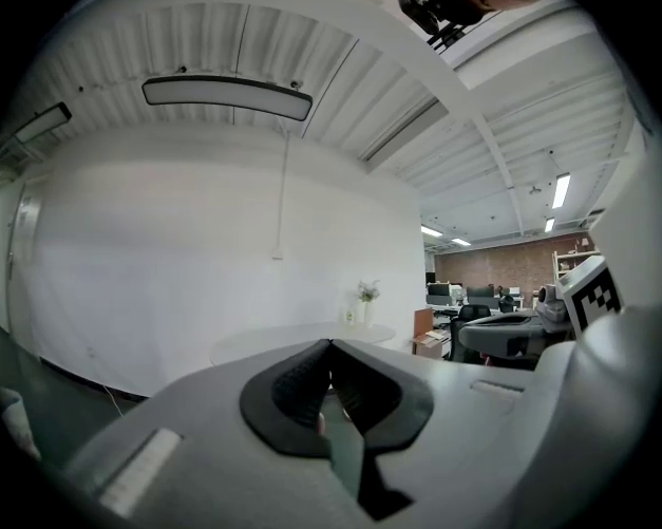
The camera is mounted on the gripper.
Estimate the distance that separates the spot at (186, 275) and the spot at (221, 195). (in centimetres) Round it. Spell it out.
Sixty-six centimetres
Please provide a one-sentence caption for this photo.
A wide-angle view from a robotic gripper shows an office with a large white wall and desks in the background.
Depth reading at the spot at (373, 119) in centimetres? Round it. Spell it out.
One hundred twenty centimetres
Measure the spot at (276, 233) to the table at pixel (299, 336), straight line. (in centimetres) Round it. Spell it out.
Eighty-four centimetres
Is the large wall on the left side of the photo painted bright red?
No, it is not.
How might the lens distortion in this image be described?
Strong fisheye distortion with dark corners.
